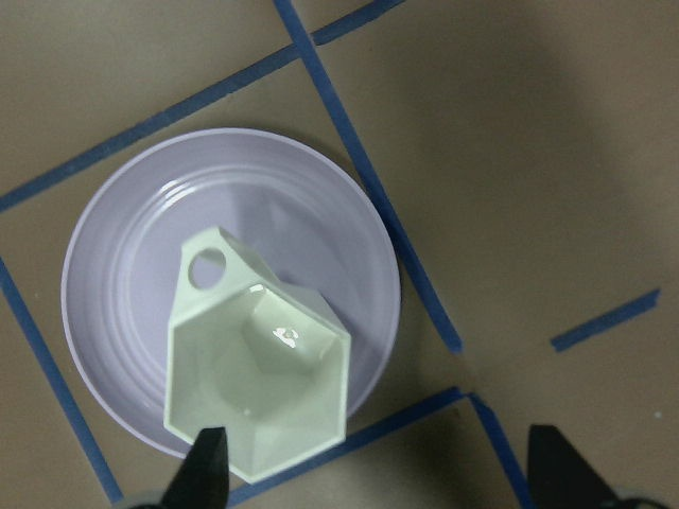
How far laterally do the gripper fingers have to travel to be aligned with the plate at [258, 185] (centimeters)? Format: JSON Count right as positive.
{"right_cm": -6.4}
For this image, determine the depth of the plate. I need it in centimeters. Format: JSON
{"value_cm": 30.4}
